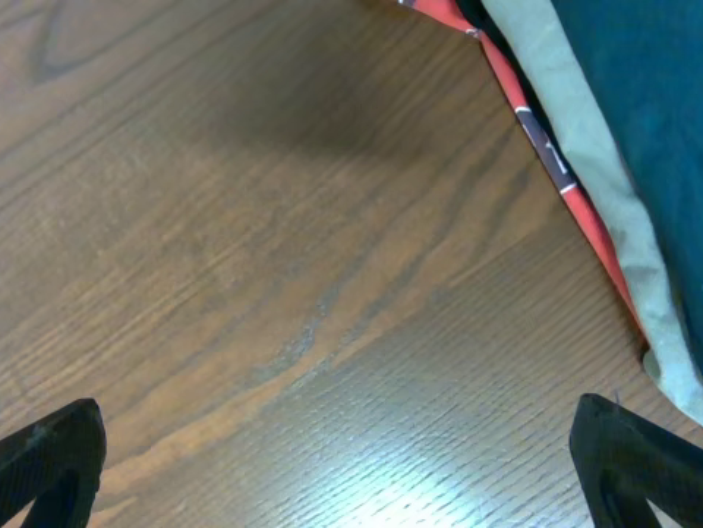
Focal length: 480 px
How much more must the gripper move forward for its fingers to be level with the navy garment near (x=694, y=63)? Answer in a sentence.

Moving straight along its axis, the tool tip reaches the level of the navy garment near (x=694, y=63) after 0.135 meters.

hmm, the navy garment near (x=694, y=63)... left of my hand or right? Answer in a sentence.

Horizontally, the navy garment near (x=694, y=63) is offset from the gripper to the right.

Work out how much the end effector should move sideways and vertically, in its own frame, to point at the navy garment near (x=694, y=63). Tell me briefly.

It's 0.145 meters to the right and 0.065 meters up.

